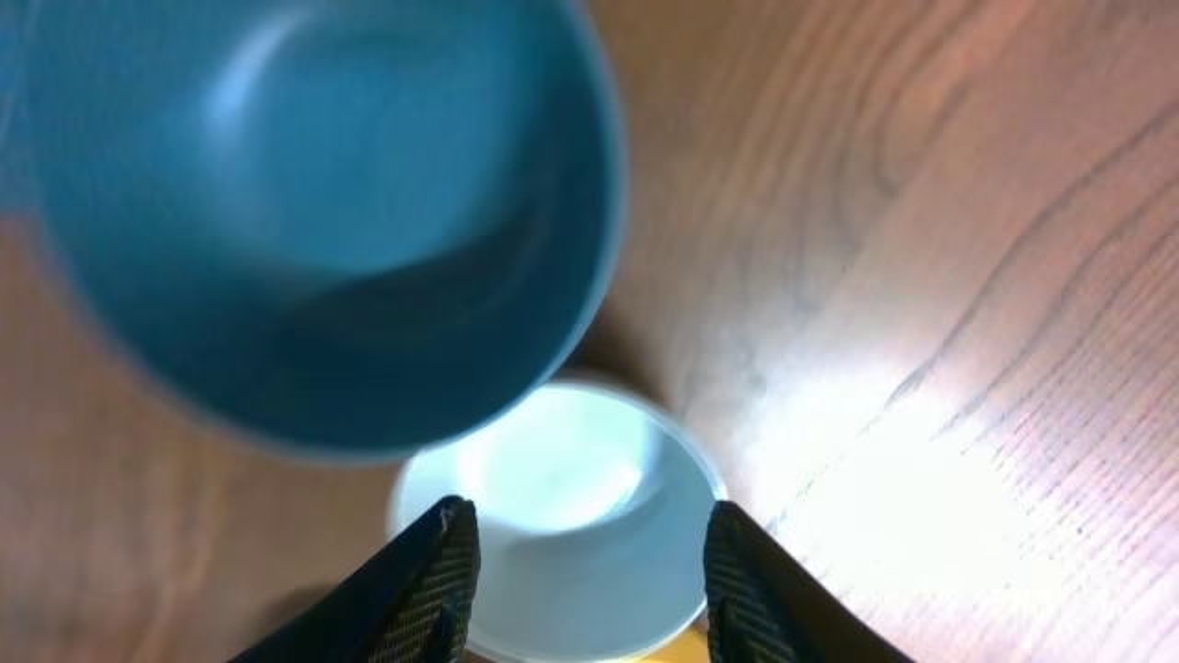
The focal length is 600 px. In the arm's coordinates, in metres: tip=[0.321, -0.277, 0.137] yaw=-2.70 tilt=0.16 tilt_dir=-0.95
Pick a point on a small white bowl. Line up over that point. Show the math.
Small white bowl: pixel (592, 481)
Where the gripper would land: (596, 317)
Offset right in the picture ≈ -0.001 m
Offset up in the picture ≈ -0.072 m
Picture right, in the arm's axes = (cos(yaw), sin(yaw)) = (cos(-2.70), sin(-2.70)) = (-0.904, -0.427)
Picture up, in the arm's axes = (-sin(yaw), cos(yaw)) = (0.427, -0.904)
Move = offset right * picture right + offset up * picture up = -0.001 * (-0.904, -0.427) + (-0.072) * (0.427, -0.904) = (-0.030, 0.066) m
Goal = tip + move = (0.321, -0.277) + (-0.030, 0.066) = (0.291, -0.211) m
Length of the move = sqrt((-0.030)^2 + 0.066^2) = 0.072 m
Lined up to begin with (within 0.02 m)? 0.072 >= 0.02, so no
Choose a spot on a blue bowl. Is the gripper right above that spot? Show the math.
Blue bowl: pixel (328, 164)
Where the gripper would land: (596, 317)
Offset right in the picture ≈ -0.099 m
Offset up in the picture ≈ 0.058 m
Picture right, in the arm's axes = (cos(yaw), sin(yaw)) = (cos(-2.70), sin(-2.70)) = (-0.904, -0.427)
Picture up, in the arm's axes = (-sin(yaw), cos(yaw)) = (0.427, -0.904)
Move = offset right * picture right + offset up * picture up = -0.099 * (-0.904, -0.427) + 0.058 * (0.427, -0.904) = (0.114, -0.010) m
Goal = tip + move = (0.321, -0.277) + (0.114, -0.010) = (0.435, -0.287) m
Length of the move = sqrt(0.114^2 + (-0.010)^2) = 0.114 m
Lined up (within 0.02 m)? 0.114 >= 0.02, so no
